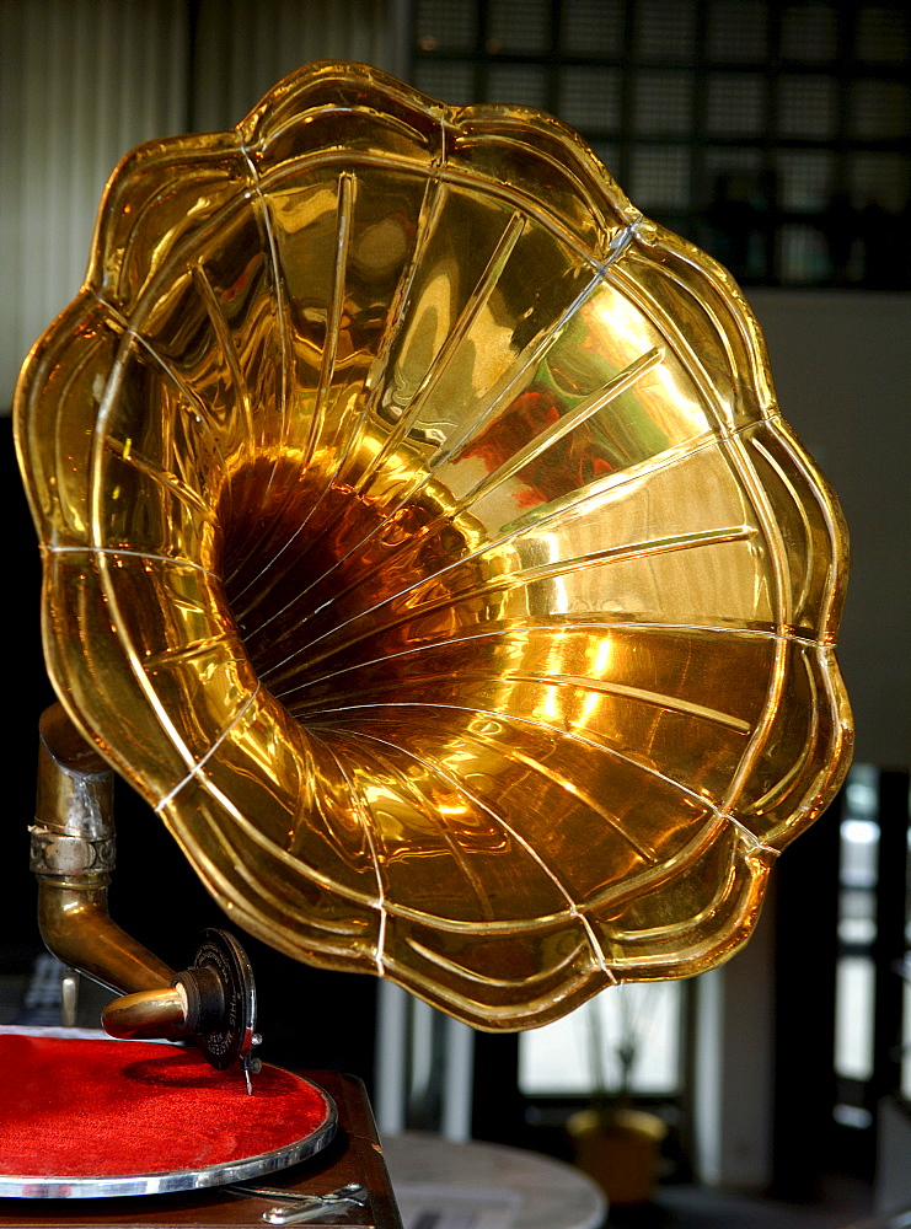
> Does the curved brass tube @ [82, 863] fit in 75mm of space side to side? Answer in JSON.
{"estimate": true}
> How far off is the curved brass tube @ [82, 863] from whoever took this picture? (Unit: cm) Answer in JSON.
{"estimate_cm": 123.3}
